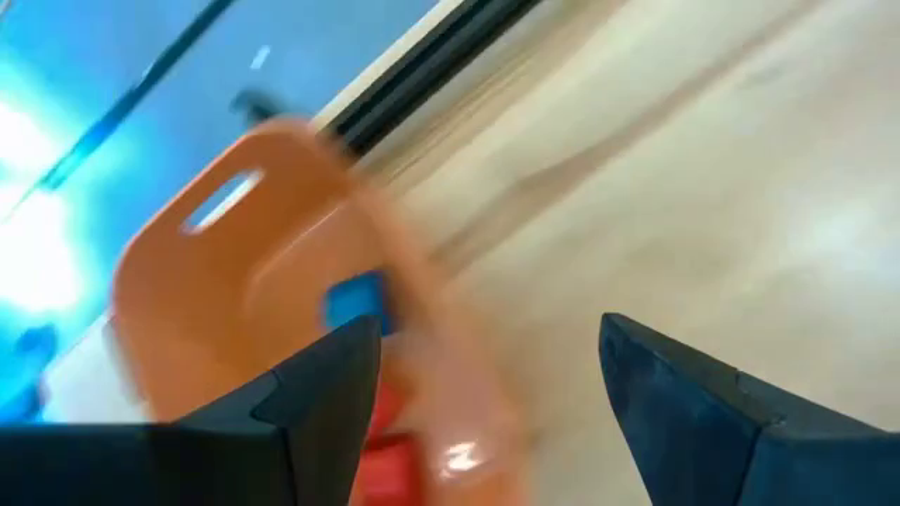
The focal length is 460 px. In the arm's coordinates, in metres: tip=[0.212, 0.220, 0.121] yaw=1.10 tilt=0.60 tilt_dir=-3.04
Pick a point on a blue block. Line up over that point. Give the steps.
Blue block: pixel (355, 298)
Going straight down, the gripper lands at: (565, 330)
Error right in the picture ≈ -0.107 m
Error up in the picture ≈ 0.017 m
Picture right, in the arm's axes = (cos(yaw), sin(yaw)) = (cos(1.10), sin(1.10)) = (0.454, 0.891)
Picture up, in the arm's axes = (-sin(yaw), cos(yaw)) = (-0.891, 0.454)
Move = error right × picture right + error up × picture up = -0.107 × (0.454, 0.891) + 0.017 × (-0.891, 0.454) = (-0.064, -0.088) m
Goal = tip + move = (0.212, 0.220) + (-0.064, -0.088) = (0.148, 0.132) m
Length of the move = √((-0.064)² + (-0.088)²) = 0.109 m
Lined up to begin with (within 0.02 m)? 0.109 ≥ 0.02, so no
